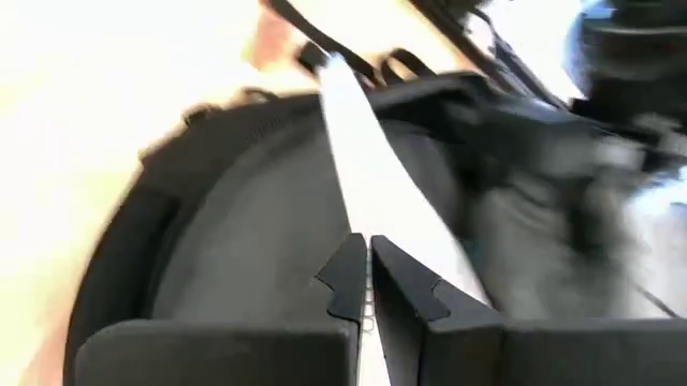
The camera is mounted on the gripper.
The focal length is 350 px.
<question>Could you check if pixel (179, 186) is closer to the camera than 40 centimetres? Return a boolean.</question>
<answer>True</answer>
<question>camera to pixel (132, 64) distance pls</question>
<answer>Roughly 25.2 centimetres.</answer>
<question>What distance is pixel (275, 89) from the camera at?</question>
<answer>Roughly 31.5 centimetres.</answer>
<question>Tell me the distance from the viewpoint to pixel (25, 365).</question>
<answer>Roughly 18.7 centimetres.</answer>
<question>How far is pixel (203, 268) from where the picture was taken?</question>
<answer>Roughly 19.8 centimetres.</answer>
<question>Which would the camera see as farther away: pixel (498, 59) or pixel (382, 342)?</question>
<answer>Pixel (498, 59).</answer>
